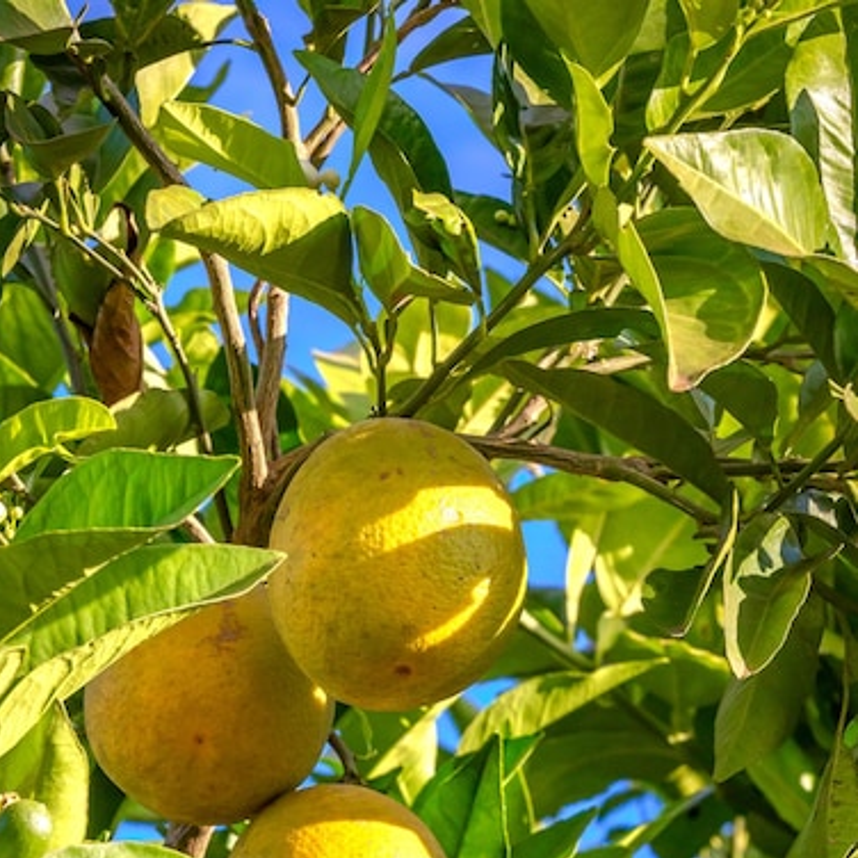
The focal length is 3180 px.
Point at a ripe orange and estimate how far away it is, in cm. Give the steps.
Pixel: (395, 564)
Opposite edges: (395, 708), (398, 418)
Size in the image = √((398 - 395)² + (708 - 418)²) = 290 px
Actual size ≈ 8.5 cm
Depth = focal length × actual size / size in the image = 3180 × 8.5 / 290 = 93.2 cm
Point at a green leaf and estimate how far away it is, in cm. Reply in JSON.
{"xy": [85, 589], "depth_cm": 81.5}
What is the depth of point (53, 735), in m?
0.889
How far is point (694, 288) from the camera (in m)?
0.905
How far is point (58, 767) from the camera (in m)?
0.887
